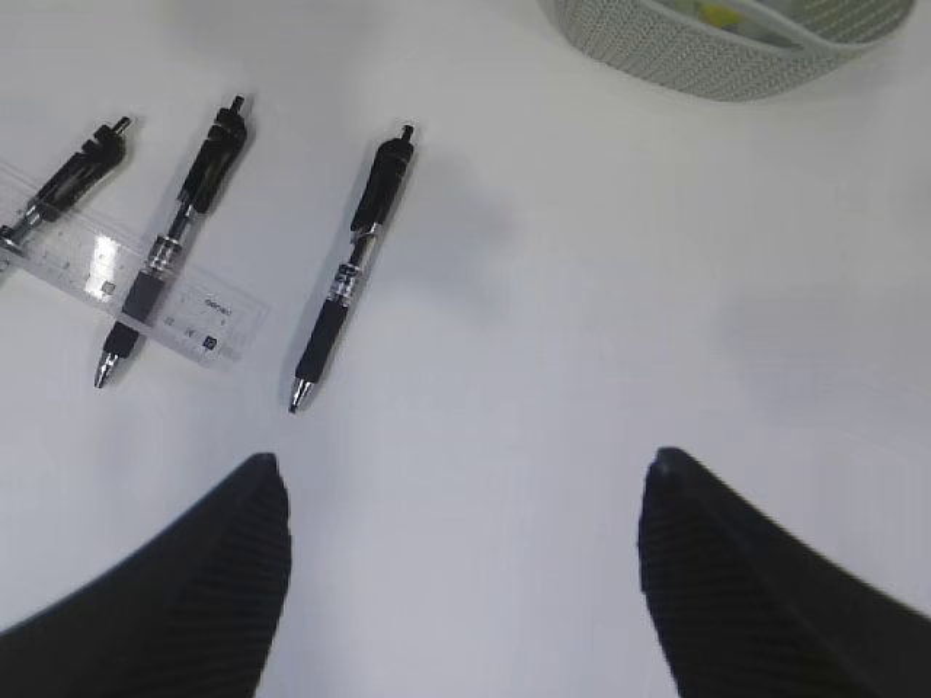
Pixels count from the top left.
<question>Is the pens at (349,277) within a radius of 460 millimetres around the gripper fingertips?</question>
<answer>Yes</answer>
<question>How far away is the ruler at (147,293) from the hand's fingertips? Give it in millimeters.</question>
<answer>249 millimetres</answer>
